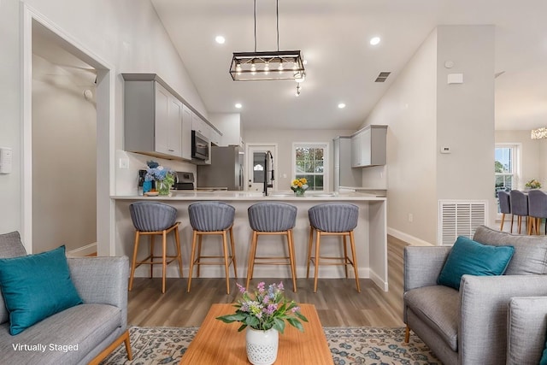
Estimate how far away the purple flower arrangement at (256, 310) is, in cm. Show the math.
Opposite edges: (216, 318), (307, 318)
Actual span ≈ 36.0 cm
Span in the image = 307 − 216 = 91 px
Focal length ≈ 280 px
Distance = focal length × actual span / span in the image = 280 × 36.0 / 91 = 110.8 cm
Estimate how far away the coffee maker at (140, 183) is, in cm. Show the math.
Opposite edges: (142, 169), (141, 194)
Actual span ≈ 30.1 cm
Span in the image = √((142 − 141)² + (194 − 169)²) = 25 px
Distance = focal length × actual span / span in the image = 280 × 30.1 / 25 = 337.1 cm
